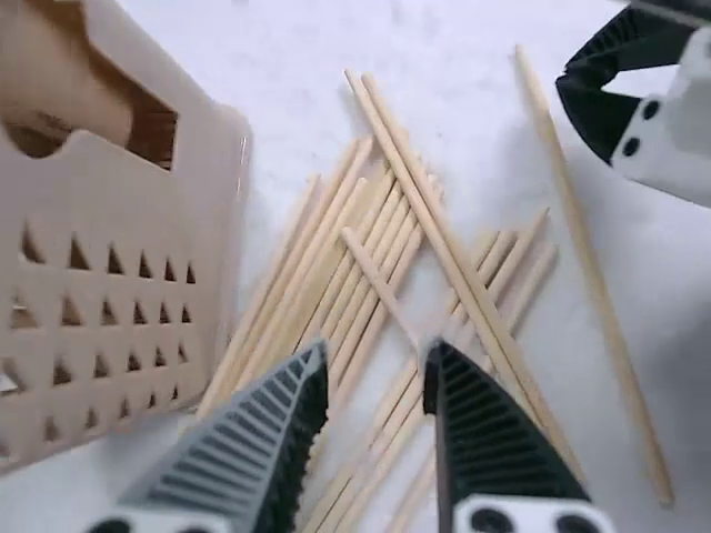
What is the distance between the camera and point <250, 201>? Round it. About 23 centimetres
Between point <450, 68> and point <250, 201>, how far is it? Round it. About 10 centimetres
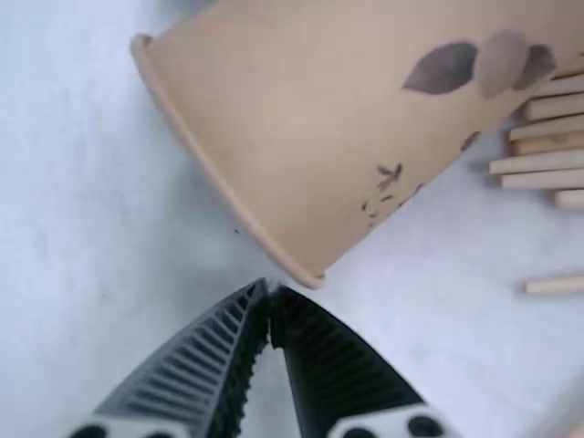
What is the distance between the camera and point <161, 198>? Round it. About 14 centimetres
Between point <257, 206> and point <263, 87>, how far is it? Round it. About 2 centimetres
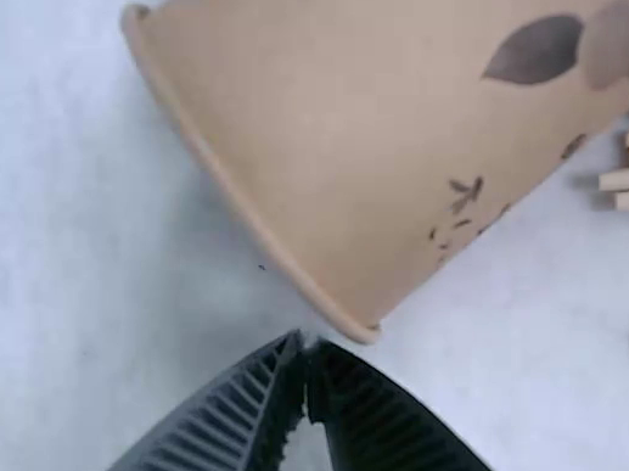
What is the distance between the camera and point <363, 212>? Round it. About 8 centimetres
Between point <363, 212> and point <470, 463>, how far is it? Round it. About 4 centimetres
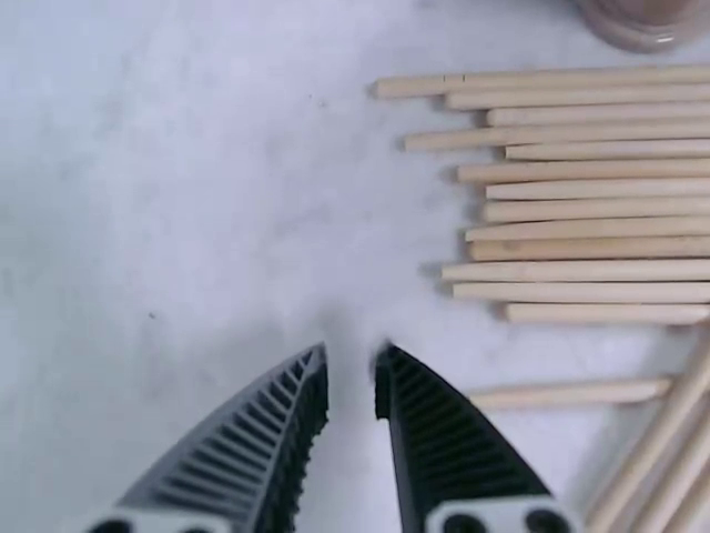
What is the distance between the camera and point <438, 233>? Round it. About 13 centimetres
Between point <438, 233> and point <534, 57>, how far is it? Round it. About 5 centimetres
